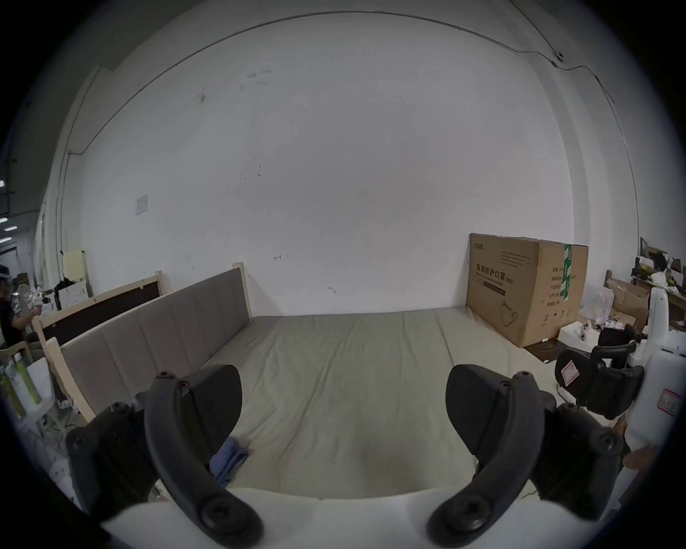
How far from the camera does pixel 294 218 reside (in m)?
1.19

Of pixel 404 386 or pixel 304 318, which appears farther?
pixel 304 318

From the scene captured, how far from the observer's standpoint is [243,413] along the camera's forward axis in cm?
49.9

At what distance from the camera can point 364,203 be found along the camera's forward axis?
1156 mm

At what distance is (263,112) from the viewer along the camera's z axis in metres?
1.02

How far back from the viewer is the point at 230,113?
1.02 meters

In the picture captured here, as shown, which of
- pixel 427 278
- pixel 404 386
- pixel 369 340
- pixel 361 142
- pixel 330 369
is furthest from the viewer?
pixel 427 278

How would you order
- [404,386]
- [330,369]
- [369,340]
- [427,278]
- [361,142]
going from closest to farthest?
1. [404,386]
2. [330,369]
3. [369,340]
4. [361,142]
5. [427,278]

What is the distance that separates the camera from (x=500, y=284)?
2.874ft

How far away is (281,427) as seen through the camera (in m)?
0.46

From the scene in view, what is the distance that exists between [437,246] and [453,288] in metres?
0.32

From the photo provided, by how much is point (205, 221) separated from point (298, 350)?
1.11 m

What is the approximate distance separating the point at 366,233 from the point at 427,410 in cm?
97.2

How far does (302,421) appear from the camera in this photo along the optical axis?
19.30 inches

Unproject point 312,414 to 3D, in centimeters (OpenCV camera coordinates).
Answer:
(-9.3, 42.2, 51.9)

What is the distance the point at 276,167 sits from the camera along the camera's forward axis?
1.12 meters

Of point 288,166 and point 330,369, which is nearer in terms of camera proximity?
point 330,369

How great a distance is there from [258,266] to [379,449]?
47.10 inches

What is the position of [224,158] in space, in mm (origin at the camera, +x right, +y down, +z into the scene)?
(-827, -812, 1102)

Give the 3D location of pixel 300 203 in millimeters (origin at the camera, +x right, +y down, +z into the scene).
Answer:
(-261, -438, 1166)

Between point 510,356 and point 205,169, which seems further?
point 205,169

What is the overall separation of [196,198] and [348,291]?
129.4cm

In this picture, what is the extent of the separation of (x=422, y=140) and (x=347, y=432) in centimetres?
149.5
